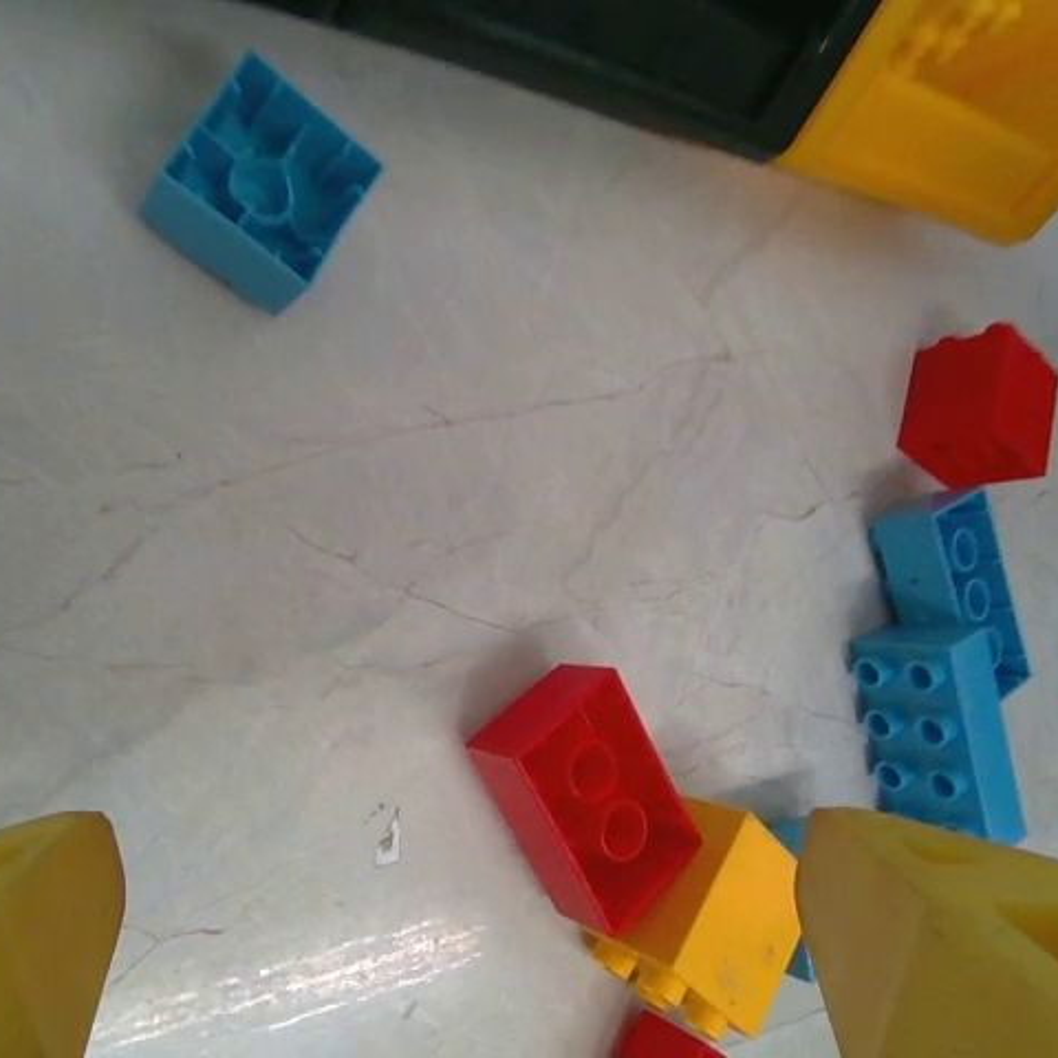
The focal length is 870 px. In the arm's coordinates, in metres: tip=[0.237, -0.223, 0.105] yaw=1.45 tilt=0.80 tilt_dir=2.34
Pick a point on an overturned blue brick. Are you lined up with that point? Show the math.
Overturned blue brick: pixel (261, 181)
Going straight down, the gripper lands at: (211, 771)
Gap right in the image ≈ 0.002 m
Gap up in the image ≈ 0.112 m
Image right, in the arm's axes = (cos(yaw), sin(yaw)) = (cos(1.45), sin(1.45)) = (0.121, 0.993)
Image up, in the arm's axes = (-sin(yaw), cos(yaw)) = (-0.993, 0.121)
Move = gap right * image right + gap up * image up = 0.002 * (0.121, 0.993) + 0.112 * (-0.993, 0.121) = (-0.111, 0.016) m
New position = tip + move = (0.237, -0.223) + (-0.111, 0.016) = (0.126, -0.207) m
Length of the move = sqrt((-0.111)^2 + 0.016^2) = 0.112 m
Lined up (within 0.02 m)? 0.112 >= 0.02, so no
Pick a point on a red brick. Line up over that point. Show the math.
Red brick: pixel (589, 796)
Going straight down, the gripper lands at: (211, 771)
Gap right in the image ≈ 0.074 m
Gap up in the image ≈ -0.008 m
Image right, in the arm's axes = (cos(yaw), sin(yaw)) = (cos(1.45), sin(1.45)) = (0.121, 0.993)
Image up, in the arm's axes = (-sin(yaw), cos(yaw)) = (-0.993, 0.121)
Move = gap right * image right + gap up * image up = 0.074 * (0.121, 0.993) + (-0.008) * (-0.993, 0.121) = (0.017, 0.073) m
New position = tip + move = (0.237, -0.223) + (0.017, 0.073) = (0.254, -0.150) m
Length of the move = sqrt(0.017^2 + 0.073^2) = 0.075 m
Lined up to begin with (within 0.02 m)? 0.075 >= 0.02, so no
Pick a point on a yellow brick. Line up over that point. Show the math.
Yellow brick: pixel (710, 922)
Going straight down, the gripper lands at: (211, 771)
Gap right in the image ≈ 0.099 m
Gap up in the image ≈ -0.035 m
Image right, in the arm's axes = (cos(yaw), sin(yaw)) = (cos(1.45), sin(1.45)) = (0.121, 0.993)
Image up, in the arm's axes = (-sin(yaw), cos(yaw)) = (-0.993, 0.121)
Move = gap right * image right + gap up * image up = 0.099 * (0.121, 0.993) + (-0.035) * (-0.993, 0.121) = (0.047, 0.094) m
New position = tip + move = (0.237, -0.223) + (0.047, 0.094) = (0.284, -0.129) m
Length of the move = sqrt(0.047^2 + 0.094^2) = 0.105 m
Lined up to begin with (within 0.02 m)? 0.105 >= 0.02, so no
